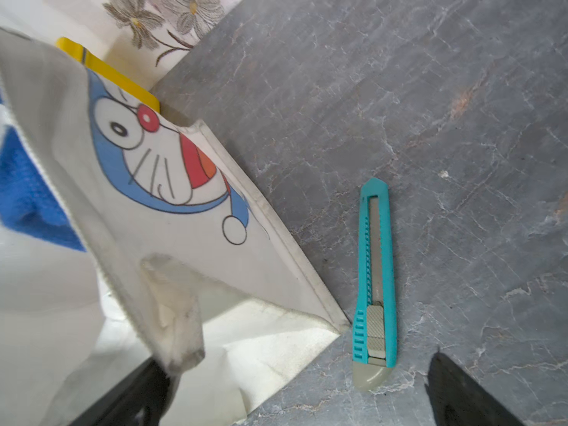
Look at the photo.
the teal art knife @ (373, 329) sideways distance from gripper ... 61 mm right.
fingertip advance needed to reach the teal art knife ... 84 mm.
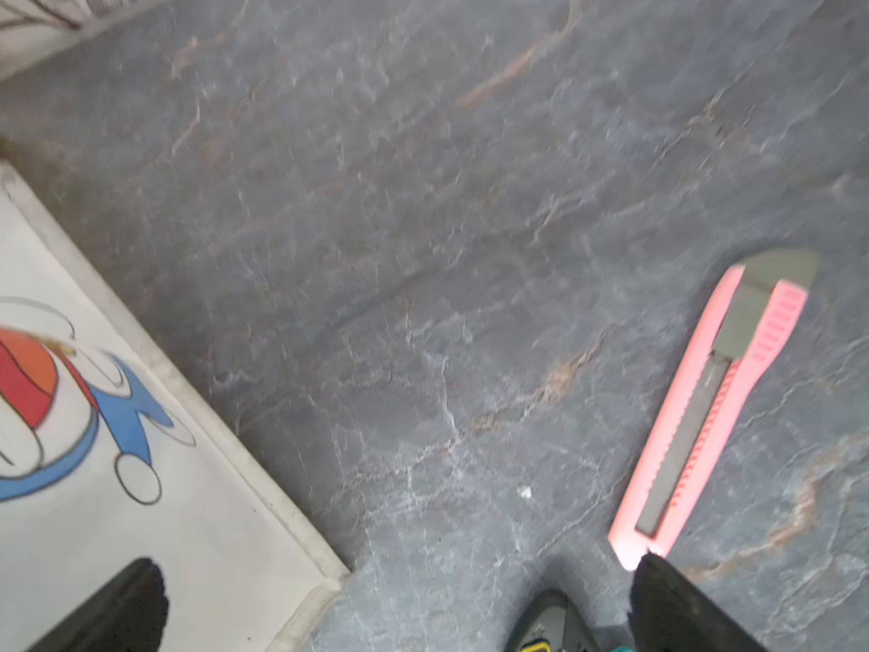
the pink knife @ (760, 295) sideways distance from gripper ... 171 mm right.
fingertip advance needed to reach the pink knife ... 139 mm.
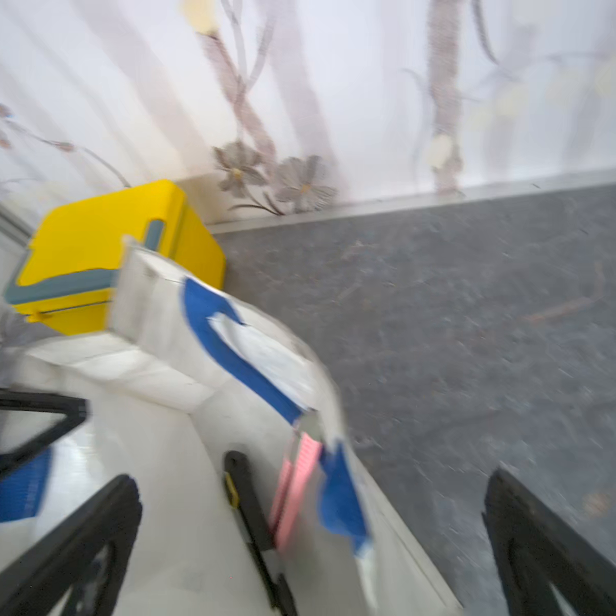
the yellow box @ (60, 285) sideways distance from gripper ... 291 mm left.
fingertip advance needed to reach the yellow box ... 307 mm.
